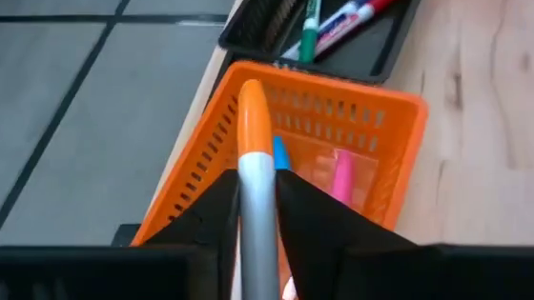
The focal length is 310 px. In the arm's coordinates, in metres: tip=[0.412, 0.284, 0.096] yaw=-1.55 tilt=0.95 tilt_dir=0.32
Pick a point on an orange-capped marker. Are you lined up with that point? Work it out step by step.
Orange-capped marker: pixel (256, 171)
Going straight down, the gripper lands at: (259, 185)
Error right in the picture ~ 0.003 m
Error up in the picture ~ 0.001 m
Picture right, in the arm's axes = (cos(yaw), sin(yaw)) = (cos(-1.55), sin(-1.55)) = (0.021, -1.000)
Picture up, in the arm's axes = (-sin(yaw), cos(yaw)) = (1.000, 0.021)
Move = error right * picture right + error up * picture up = 0.003 * (0.021, -1.000) + 0.001 * (1.000, 0.021) = (0.001, -0.003) m
Goal = tip + move = (0.412, 0.284) + (0.001, -0.003) = (0.413, 0.281) m
Length of the move = sqrt(0.001**2 + (-0.003)**2) = 0.003 m
Lined up (within 0.02 m)? 0.003 < 0.02, so yes
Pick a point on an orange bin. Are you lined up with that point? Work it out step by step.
Orange bin: pixel (372, 120)
Going straight down, the gripper lands at: (259, 185)
Error right in the picture ~ 0.049 m
Error up in the picture ~ 0.054 m
Picture right, in the arm's axes = (cos(yaw), sin(yaw)) = (cos(-1.55), sin(-1.55)) = (0.021, -1.000)
Picture up, in the arm's axes = (-sin(yaw), cos(yaw)) = (1.000, 0.021)
Move = error right * picture right + error up * picture up = 0.049 * (0.021, -1.000) + 0.054 * (1.000, 0.021) = (0.055, -0.048) m
Goal = tip + move = (0.412, 0.284) + (0.055, -0.048) = (0.467, 0.236) m
Length of the move = sqrt(0.055**2 + (-0.048)**2) = 0.073 m
Lined up (within 0.02 m)? 0.073 >= 0.02, so no
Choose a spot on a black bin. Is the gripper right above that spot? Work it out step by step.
Black bin: pixel (362, 50)
Going straight down, the gripper lands at: (259, 185)
Error right in the picture ~ 0.059 m
Error up in the picture ~ 0.133 m
Picture right, in the arm's axes = (cos(yaw), sin(yaw)) = (cos(-1.55), sin(-1.55)) = (0.021, -1.000)
Picture up, in the arm's axes = (-sin(yaw), cos(yaw)) = (1.000, 0.021)
Move = error right * picture right + error up * picture up = 0.059 * (0.021, -1.000) + 0.133 * (1.000, 0.021) = (0.134, -0.056) m
Goal = tip + move = (0.412, 0.284) + (0.134, -0.056) = (0.546, 0.228) m
Length of the move = sqrt(0.134**2 + (-0.056)**2) = 0.145 m
Lined up (within 0.02 m)? 0.145 >= 0.02, so no
